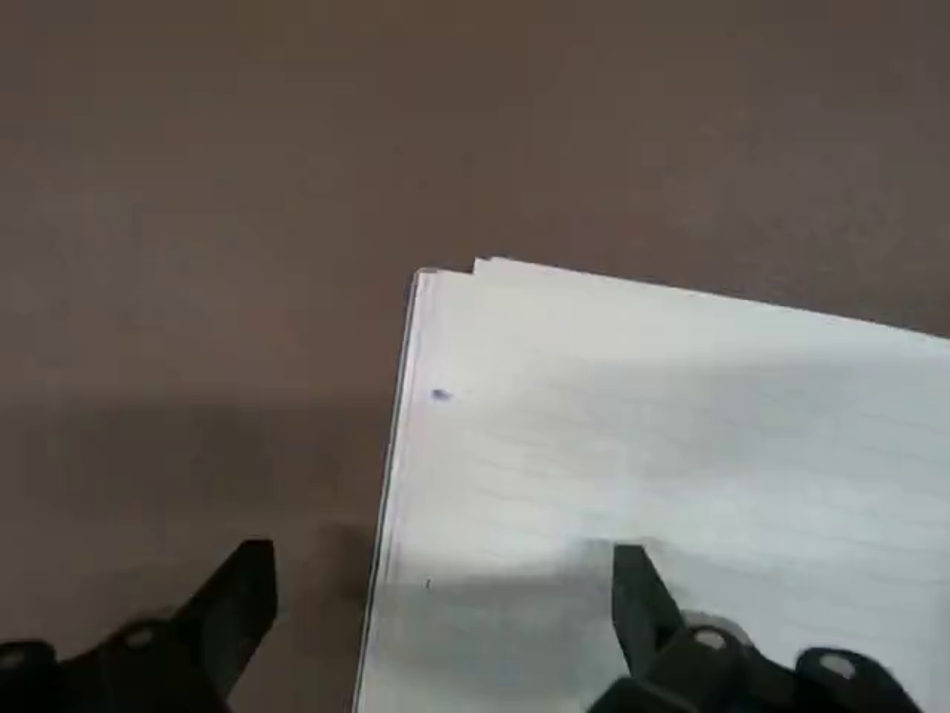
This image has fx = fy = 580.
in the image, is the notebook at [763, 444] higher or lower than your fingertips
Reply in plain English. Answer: The notebook at [763, 444] is higher in the image.
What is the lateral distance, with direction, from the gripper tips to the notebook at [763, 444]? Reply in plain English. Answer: The arm's lateral step to align the jaws with the notebook at [763, 444] is 3.3 inches right.
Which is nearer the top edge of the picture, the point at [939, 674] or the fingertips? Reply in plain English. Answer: The fingertips are nearer the top of the picture than the point at [939, 674].
